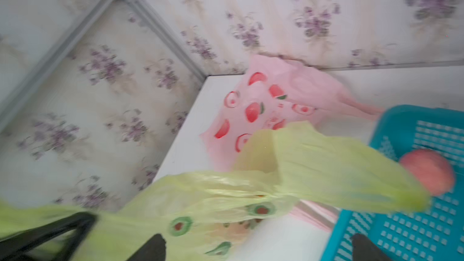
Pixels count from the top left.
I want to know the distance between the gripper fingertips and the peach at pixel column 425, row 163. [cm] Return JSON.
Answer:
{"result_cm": 34.6}
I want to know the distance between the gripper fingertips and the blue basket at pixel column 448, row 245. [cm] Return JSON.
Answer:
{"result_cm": 37.3}
